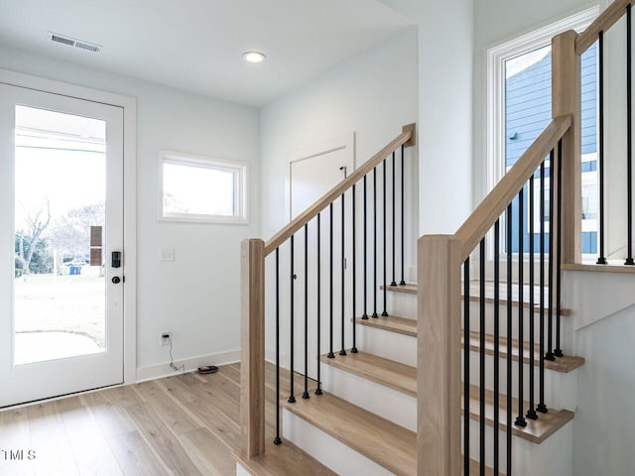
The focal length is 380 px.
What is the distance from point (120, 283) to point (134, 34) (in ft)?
6.34

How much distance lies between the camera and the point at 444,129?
2732mm

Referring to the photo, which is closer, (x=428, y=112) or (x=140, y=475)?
(x=140, y=475)

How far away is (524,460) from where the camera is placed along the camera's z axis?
1369mm

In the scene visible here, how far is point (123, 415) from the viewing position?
2.68 meters

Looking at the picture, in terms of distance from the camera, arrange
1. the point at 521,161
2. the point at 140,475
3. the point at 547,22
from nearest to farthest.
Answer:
the point at 521,161 < the point at 140,475 < the point at 547,22

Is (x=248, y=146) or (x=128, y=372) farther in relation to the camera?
(x=248, y=146)

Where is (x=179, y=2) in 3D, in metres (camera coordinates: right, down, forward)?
(-0.84, -1.42, 2.33)

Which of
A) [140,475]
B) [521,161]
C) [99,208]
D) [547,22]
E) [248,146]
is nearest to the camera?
[521,161]

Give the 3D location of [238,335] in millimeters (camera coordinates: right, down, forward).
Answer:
(-812, 1005, 3961)

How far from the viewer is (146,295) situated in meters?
3.42

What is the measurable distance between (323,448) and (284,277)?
80.7 inches

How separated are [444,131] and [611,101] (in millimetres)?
965

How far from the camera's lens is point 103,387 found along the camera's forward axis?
317cm

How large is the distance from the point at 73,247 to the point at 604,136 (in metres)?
3.83

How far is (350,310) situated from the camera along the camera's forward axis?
3.00 metres

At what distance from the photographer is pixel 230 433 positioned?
242 centimetres

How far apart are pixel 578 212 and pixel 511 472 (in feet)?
3.58

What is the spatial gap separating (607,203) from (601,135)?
965mm

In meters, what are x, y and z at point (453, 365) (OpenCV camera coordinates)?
(0.37, 0.34, 1.03)

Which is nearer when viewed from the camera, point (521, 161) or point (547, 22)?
point (521, 161)

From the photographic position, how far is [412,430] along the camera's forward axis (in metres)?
1.70

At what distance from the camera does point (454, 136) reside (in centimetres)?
282
